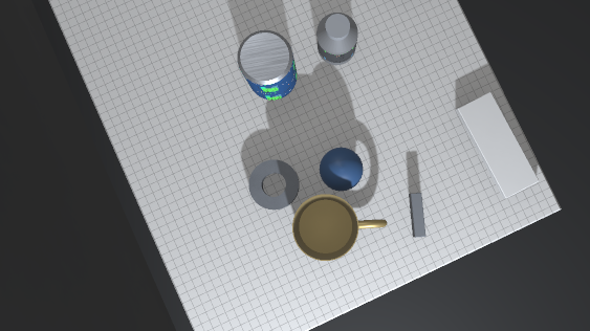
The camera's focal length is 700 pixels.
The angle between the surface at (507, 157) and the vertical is 90°.
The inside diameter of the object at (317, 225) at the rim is 79 millimeters.
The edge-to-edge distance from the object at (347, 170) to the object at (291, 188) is 30 millimeters.
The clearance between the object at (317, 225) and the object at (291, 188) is 16 millimeters.
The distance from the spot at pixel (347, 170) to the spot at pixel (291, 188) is 83 millimeters.
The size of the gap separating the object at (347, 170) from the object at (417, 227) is 67 millimeters.
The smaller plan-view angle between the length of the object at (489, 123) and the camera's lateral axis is 63°.
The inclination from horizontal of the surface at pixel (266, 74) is 1°.
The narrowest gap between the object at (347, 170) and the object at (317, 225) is 9 millimeters.
